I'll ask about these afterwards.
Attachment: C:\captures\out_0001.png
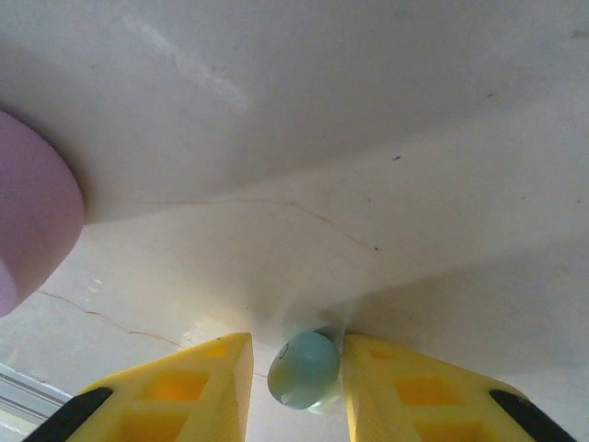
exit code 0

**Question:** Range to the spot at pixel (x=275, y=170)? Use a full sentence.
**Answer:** Relative to the camera, the spot at pixel (x=275, y=170) sits at a depth of 6.5 centimetres.

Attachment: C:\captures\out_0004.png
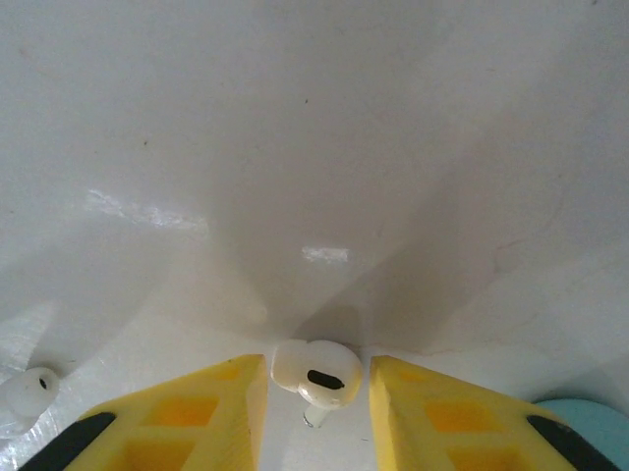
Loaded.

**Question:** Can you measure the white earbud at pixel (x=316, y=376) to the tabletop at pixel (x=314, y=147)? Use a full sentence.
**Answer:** The direct distance between the white earbud at pixel (x=316, y=376) and the tabletop at pixel (x=314, y=147) works out to 5.3 centimetres.

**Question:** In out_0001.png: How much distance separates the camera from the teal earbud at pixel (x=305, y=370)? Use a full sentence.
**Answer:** In camera coordinates, the teal earbud at pixel (x=305, y=370) has a depth of 8.2 centimetres.

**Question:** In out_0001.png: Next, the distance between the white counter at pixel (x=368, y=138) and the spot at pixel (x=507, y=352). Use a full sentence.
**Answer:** Measured in 3D, the distance from the white counter at pixel (x=368, y=138) to the spot at pixel (x=507, y=352) is 6.2 centimetres.

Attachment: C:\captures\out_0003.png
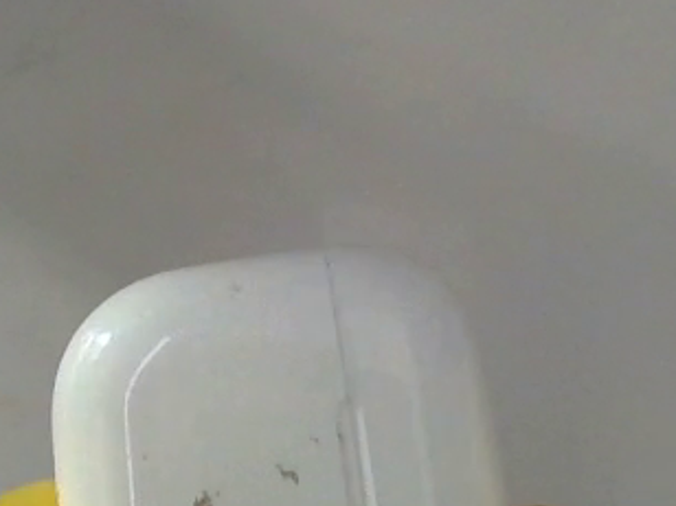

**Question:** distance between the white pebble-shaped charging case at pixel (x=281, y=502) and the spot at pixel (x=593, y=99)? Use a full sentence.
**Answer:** As the crow flies, the white pebble-shaped charging case at pixel (x=281, y=502) to the spot at pixel (x=593, y=99) is 17.9 centimetres.

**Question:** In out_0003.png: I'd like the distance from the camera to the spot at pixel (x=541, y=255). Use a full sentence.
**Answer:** The spot at pixel (x=541, y=255) has a depth from the camera of 21.1 centimetres.

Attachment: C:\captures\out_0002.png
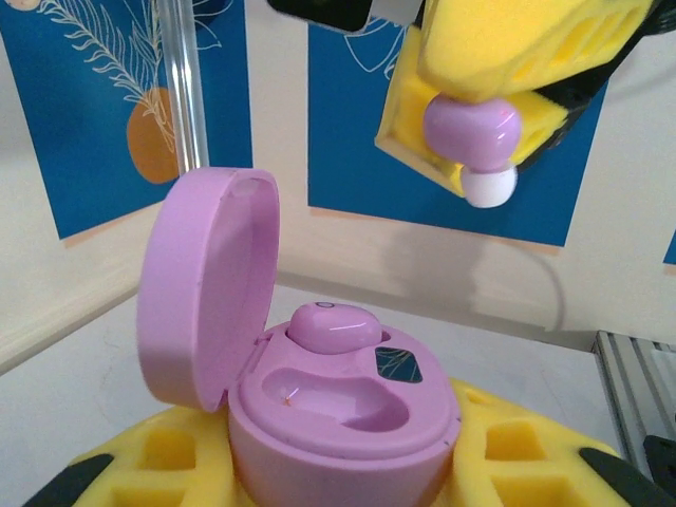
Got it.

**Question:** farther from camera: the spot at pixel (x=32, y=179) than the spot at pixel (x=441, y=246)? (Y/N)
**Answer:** N

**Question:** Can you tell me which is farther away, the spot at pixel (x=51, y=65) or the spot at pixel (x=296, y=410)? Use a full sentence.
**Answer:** In this photo, of the spot at pixel (x=51, y=65) and the spot at pixel (x=296, y=410), the more distant one is the spot at pixel (x=51, y=65).

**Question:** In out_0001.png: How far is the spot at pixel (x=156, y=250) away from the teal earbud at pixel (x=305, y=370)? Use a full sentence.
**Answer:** The 3D distance between the spot at pixel (x=156, y=250) and the teal earbud at pixel (x=305, y=370) comes to 4.4 centimetres.

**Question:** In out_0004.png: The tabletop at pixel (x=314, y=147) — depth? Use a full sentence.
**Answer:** The tabletop at pixel (x=314, y=147) appears at a camera distance of 7.2 centimetres.

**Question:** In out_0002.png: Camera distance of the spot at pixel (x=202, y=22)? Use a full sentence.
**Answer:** The camera sees the spot at pixel (x=202, y=22) at a depth of 68.6 centimetres.

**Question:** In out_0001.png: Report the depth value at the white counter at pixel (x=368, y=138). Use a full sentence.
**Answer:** The z-distance from the camera to the white counter at pixel (x=368, y=138) is 5.8 centimetres.

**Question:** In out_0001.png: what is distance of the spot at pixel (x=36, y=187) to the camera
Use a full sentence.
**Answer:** The estimated depth of the spot at pixel (x=36, y=187) from the camera is 6.4 centimetres.

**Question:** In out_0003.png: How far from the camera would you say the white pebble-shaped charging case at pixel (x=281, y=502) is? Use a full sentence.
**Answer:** Looking through the camera, the white pebble-shaped charging case at pixel (x=281, y=502) is about 7.8 centimetres away.

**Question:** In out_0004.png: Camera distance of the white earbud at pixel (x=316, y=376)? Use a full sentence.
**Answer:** The z-distance from the camera to the white earbud at pixel (x=316, y=376) is 9.1 centimetres.

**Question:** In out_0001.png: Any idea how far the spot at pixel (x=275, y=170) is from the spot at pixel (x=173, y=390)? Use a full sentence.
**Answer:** Between the spot at pixel (x=275, y=170) and the spot at pixel (x=173, y=390), the distance is 4.7 centimetres.

